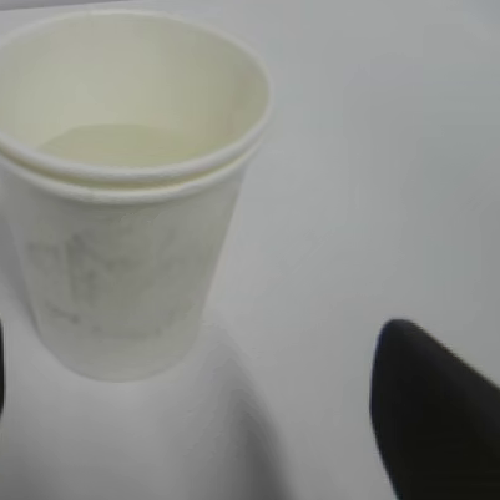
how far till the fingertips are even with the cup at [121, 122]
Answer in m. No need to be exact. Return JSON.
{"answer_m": 0.08}

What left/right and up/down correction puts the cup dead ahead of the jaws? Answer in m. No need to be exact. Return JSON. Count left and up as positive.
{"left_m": 0.02, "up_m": 0.02}

